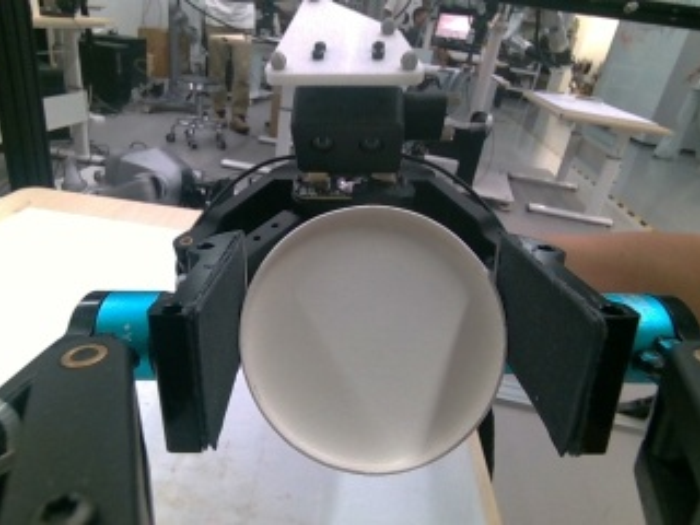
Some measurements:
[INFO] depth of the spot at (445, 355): 8.8 centimeters
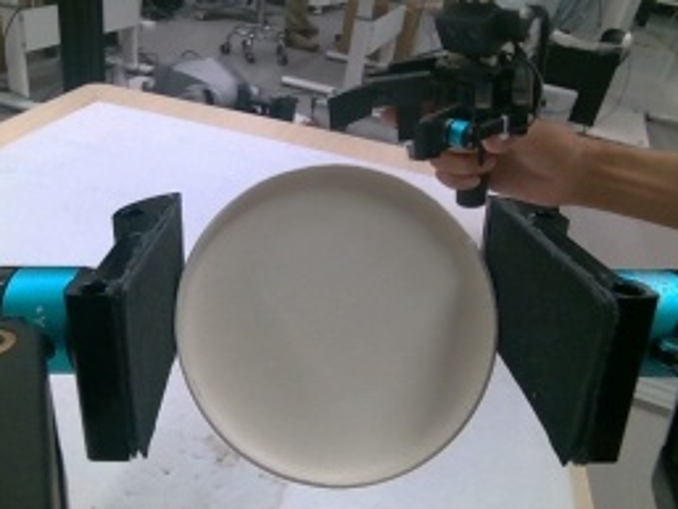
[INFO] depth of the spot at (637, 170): 43.1 centimeters
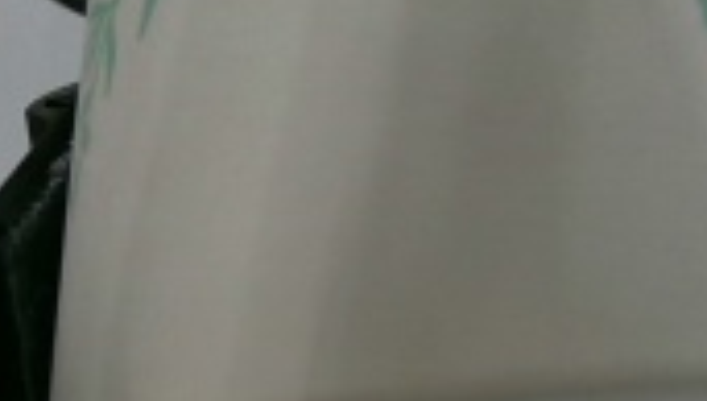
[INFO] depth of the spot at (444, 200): 5.1 centimeters
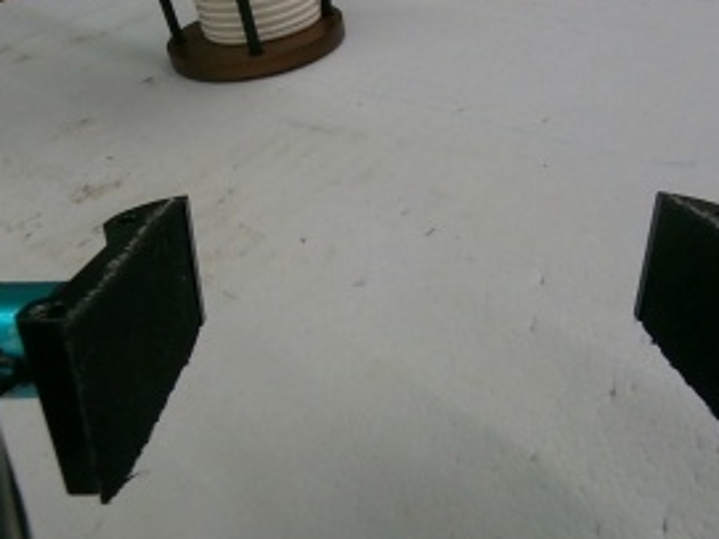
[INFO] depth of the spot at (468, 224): 19.9 centimeters
